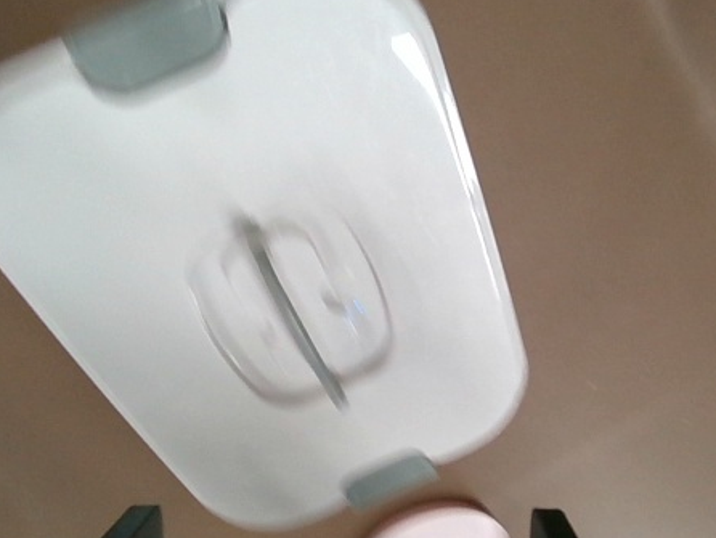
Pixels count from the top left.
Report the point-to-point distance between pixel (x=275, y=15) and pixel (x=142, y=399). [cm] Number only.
21.7

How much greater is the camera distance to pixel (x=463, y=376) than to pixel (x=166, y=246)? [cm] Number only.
7.5

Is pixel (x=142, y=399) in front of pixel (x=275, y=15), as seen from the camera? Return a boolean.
false

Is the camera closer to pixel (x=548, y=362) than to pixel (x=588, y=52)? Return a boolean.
false

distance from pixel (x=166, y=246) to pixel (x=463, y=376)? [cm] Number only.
19.5

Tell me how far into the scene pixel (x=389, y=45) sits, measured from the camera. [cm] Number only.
29.0

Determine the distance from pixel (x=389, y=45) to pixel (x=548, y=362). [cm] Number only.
41.7

